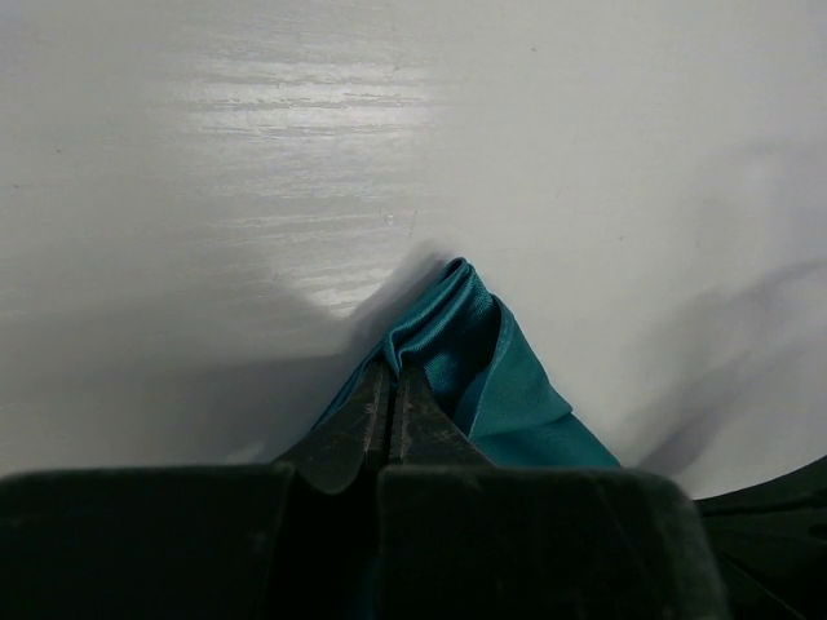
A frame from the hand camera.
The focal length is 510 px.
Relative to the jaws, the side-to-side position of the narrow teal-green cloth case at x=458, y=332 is 2 centimeters right.
